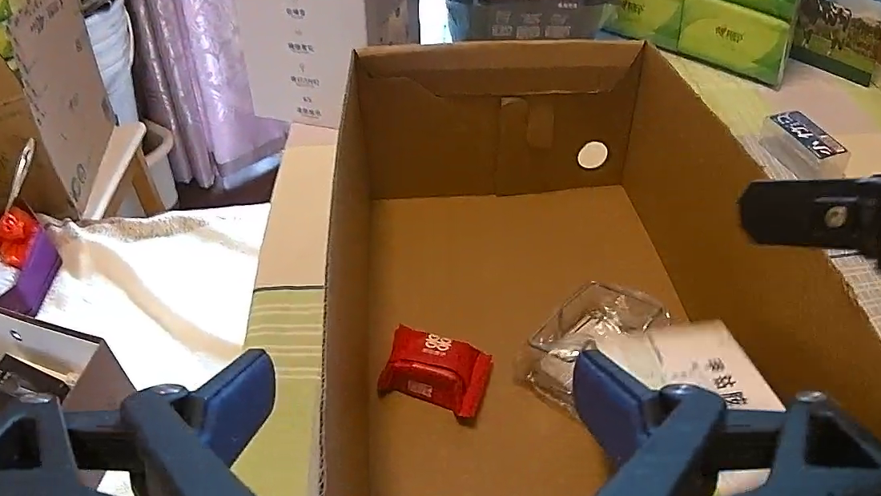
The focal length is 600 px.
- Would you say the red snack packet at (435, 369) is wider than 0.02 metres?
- Yes
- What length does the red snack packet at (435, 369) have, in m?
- 0.057 metres
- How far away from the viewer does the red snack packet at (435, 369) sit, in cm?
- 31.0 centimetres
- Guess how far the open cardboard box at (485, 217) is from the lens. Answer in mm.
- 445 millimetres
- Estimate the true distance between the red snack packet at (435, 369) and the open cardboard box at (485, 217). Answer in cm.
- 16.1 centimetres
